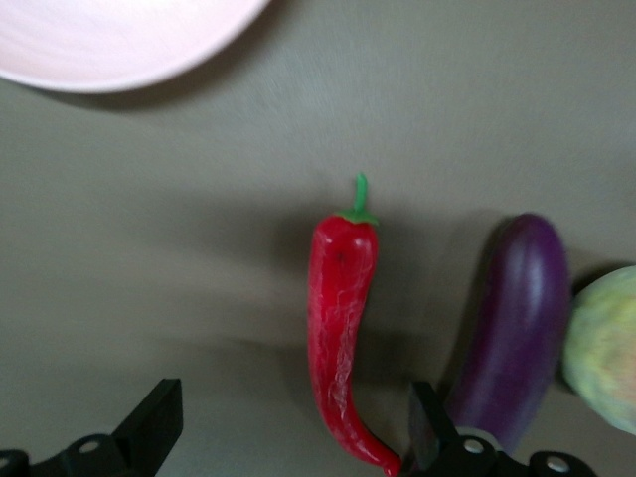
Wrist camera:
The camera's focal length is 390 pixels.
If the photo were rotated 90 degrees clockwise, would the eggplant appear below or above the chili @ [340, 328]?
Answer:
below
Is the eggplant's center x pixel coordinate greater than the chili @ [340, 328]'s?
Answer:
yes
Shifting the gripper to the camera's right: is that moving closer to the peach?
Answer:
yes
Would swinging the camera left bring the peach closer to the middle of the image?
Answer:
no
